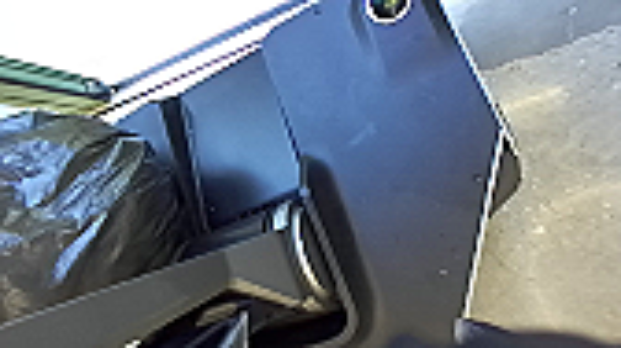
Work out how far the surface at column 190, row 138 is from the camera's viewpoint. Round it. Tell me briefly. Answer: The surface at column 190, row 138 appears at a camera distance of 54 centimetres.
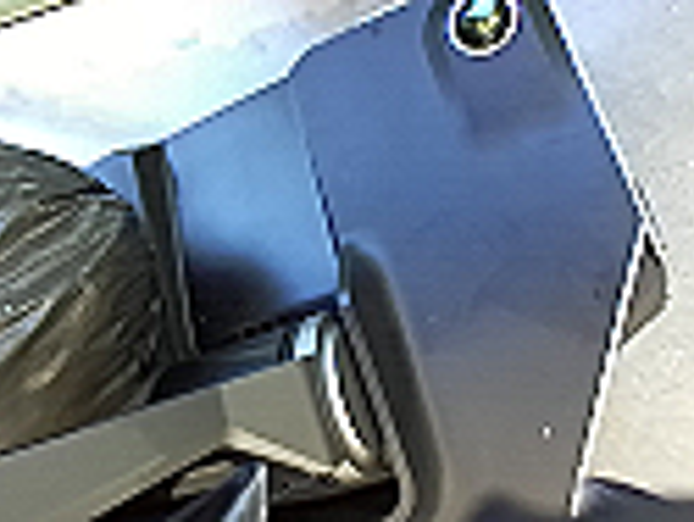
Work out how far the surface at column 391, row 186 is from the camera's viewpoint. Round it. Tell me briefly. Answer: The surface at column 391, row 186 appears at a camera distance of 42 centimetres.
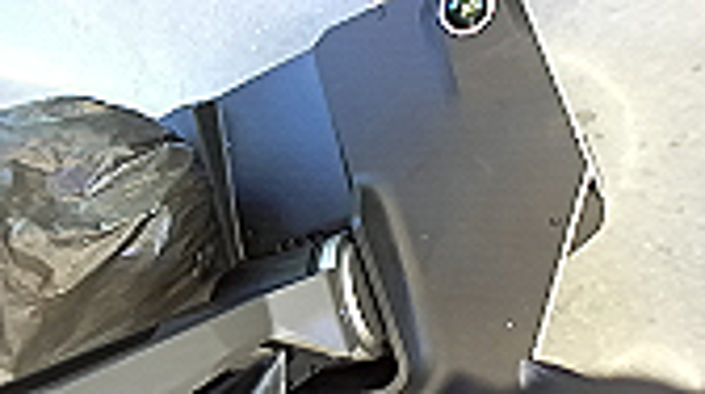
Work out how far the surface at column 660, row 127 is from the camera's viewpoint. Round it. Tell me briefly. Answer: The surface at column 660, row 127 appears at a camera distance of 57 centimetres.
